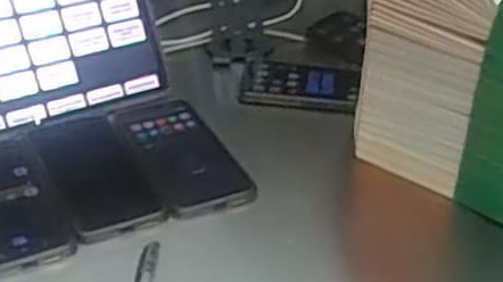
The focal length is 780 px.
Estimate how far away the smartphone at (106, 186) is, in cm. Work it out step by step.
Edges: (67, 118), (123, 233)
True size across the line of sight ≈ 11.4 cm
Size in the image = √((123 − 67)² + (233 − 118)²) = 128 px
Depth = focal length × true size / size in the image = 780 × 11.4 / 128 = 69.5 cm
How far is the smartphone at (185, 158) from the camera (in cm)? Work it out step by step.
Edges: (151, 103), (220, 210)
True size across the line of sight ≈ 11.9 cm
Size in the image = √((220 − 151)² + (210 − 103)²) = 127 px
Depth = focal length × true size / size in the image = 780 × 11.9 / 127 = 73.1 cm
